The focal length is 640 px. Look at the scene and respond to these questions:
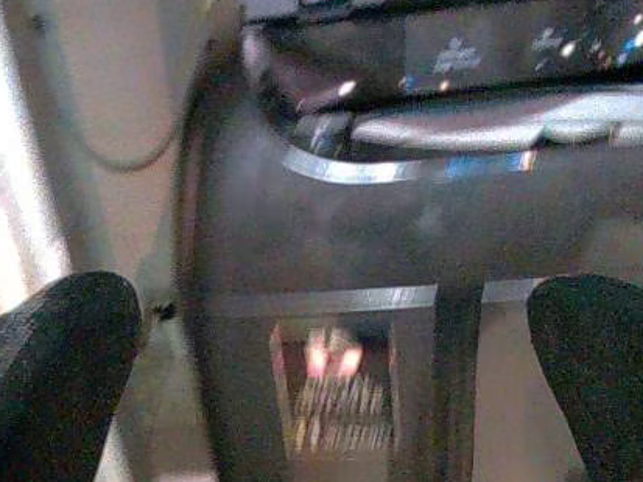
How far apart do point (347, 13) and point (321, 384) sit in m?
0.335

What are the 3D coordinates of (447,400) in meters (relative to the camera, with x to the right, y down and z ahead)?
(0.051, 0.065, 0.263)

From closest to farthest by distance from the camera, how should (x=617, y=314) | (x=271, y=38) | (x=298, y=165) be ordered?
(x=617, y=314), (x=298, y=165), (x=271, y=38)

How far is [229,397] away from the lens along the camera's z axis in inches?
10.25

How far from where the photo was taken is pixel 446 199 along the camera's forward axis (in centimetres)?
22.6

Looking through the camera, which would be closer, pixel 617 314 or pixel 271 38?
pixel 617 314

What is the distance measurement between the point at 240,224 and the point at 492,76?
0.373 meters

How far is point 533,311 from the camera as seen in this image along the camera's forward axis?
10.7cm

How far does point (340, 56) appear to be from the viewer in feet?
1.651

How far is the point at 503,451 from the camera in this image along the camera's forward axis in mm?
276

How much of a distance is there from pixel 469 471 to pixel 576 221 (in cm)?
12.2

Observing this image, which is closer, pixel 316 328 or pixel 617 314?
pixel 617 314

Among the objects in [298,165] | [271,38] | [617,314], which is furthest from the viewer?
[271,38]

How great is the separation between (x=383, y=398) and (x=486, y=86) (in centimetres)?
35.7

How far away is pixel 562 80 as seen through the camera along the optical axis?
1.779 feet

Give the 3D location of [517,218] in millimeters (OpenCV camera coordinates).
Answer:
(69, -8, 229)

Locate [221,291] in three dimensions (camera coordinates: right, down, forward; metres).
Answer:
(-0.038, 0.019, 0.239)

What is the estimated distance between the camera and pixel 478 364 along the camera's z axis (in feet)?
0.835

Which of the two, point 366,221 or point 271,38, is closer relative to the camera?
point 366,221

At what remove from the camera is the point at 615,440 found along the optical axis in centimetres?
8.3

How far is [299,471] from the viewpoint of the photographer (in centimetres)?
28.0

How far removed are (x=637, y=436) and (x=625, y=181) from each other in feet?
0.546

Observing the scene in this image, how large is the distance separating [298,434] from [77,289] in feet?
0.650
